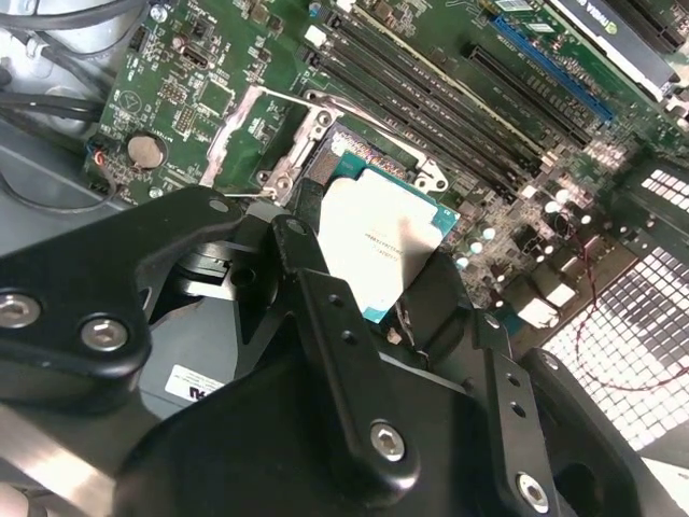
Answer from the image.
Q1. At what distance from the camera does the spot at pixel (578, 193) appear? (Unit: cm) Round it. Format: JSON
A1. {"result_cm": 27}

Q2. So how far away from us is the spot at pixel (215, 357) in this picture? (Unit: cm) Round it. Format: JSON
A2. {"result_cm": 22}

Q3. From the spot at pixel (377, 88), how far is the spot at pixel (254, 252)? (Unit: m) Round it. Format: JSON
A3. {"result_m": 0.17}

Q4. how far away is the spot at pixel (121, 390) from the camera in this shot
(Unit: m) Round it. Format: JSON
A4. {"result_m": 0.06}

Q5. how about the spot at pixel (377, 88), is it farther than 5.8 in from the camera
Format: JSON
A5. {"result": true}

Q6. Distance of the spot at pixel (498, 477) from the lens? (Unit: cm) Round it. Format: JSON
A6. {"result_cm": 7}

